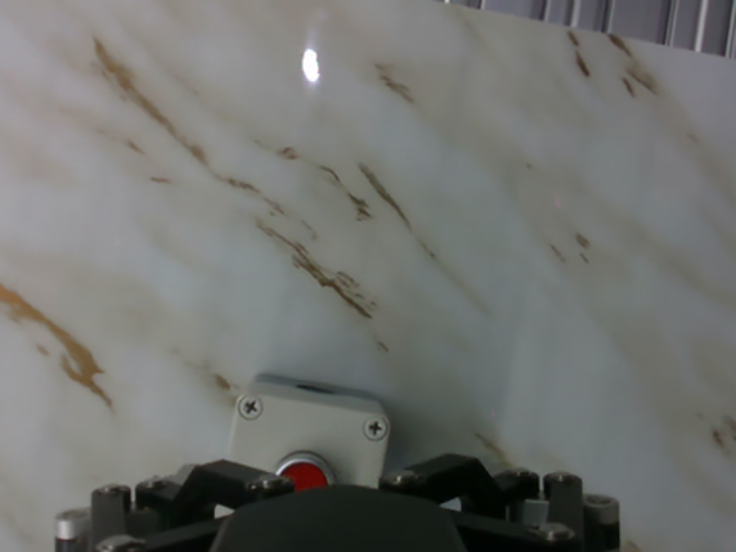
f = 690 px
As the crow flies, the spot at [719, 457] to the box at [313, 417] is 259 millimetres.
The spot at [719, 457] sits 421 millimetres from the camera.
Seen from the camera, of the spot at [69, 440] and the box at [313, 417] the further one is the spot at [69, 440].
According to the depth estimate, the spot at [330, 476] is 314 millimetres from the camera.
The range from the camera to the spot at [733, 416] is 423 millimetres.
